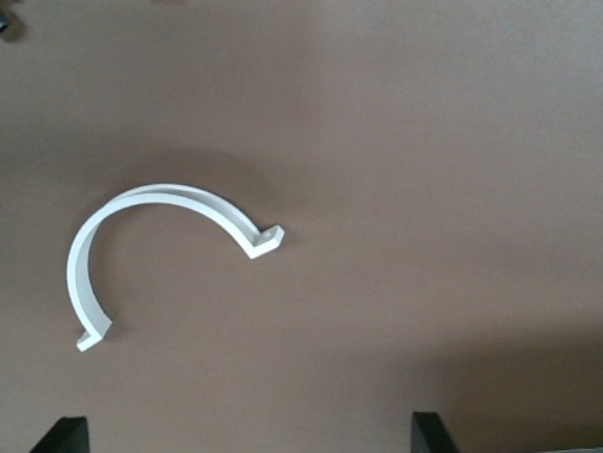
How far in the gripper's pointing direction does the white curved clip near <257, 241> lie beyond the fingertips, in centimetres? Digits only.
24.7
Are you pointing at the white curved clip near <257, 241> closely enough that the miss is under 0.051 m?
Yes
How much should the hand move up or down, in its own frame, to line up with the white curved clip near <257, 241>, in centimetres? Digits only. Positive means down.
-2.4
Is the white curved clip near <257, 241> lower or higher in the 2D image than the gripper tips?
Higher
